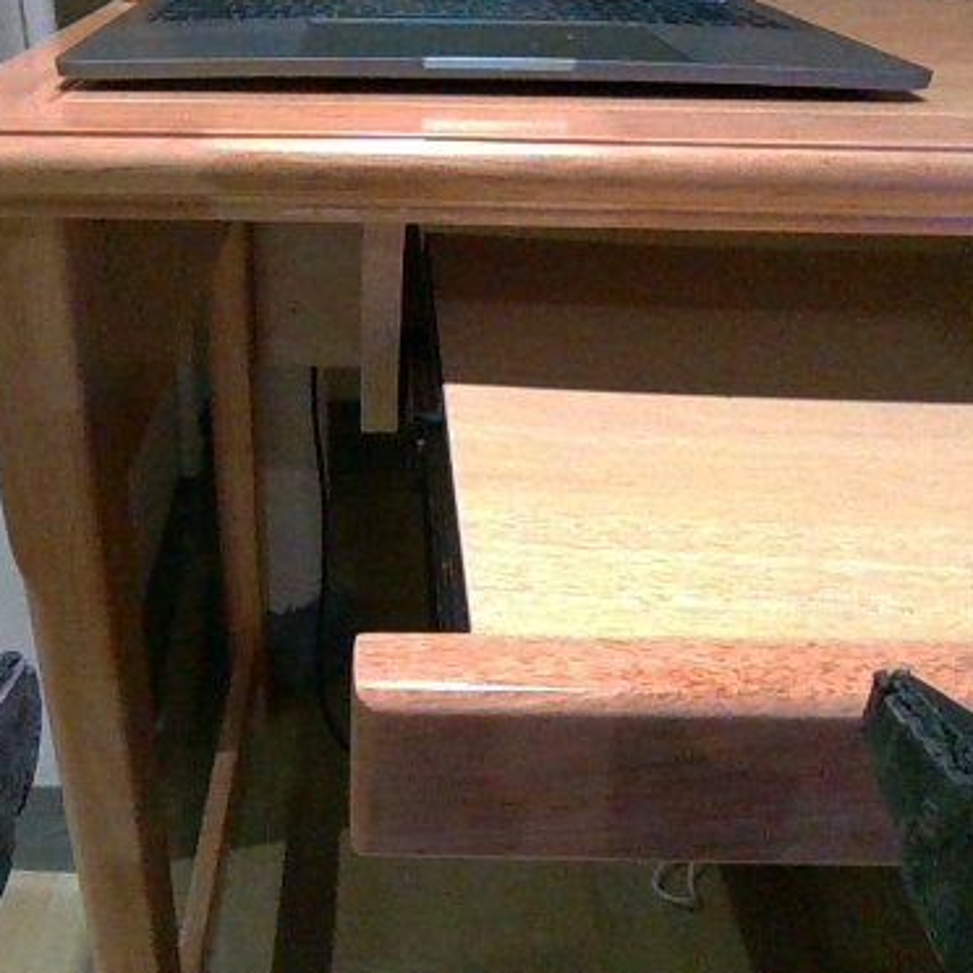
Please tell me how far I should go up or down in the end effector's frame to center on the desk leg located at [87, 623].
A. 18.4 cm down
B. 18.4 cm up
A. 18.4 cm down
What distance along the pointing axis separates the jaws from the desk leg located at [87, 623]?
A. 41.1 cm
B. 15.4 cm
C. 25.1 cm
C. 25.1 cm
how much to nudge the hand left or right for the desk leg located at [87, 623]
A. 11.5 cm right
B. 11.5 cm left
B. 11.5 cm left
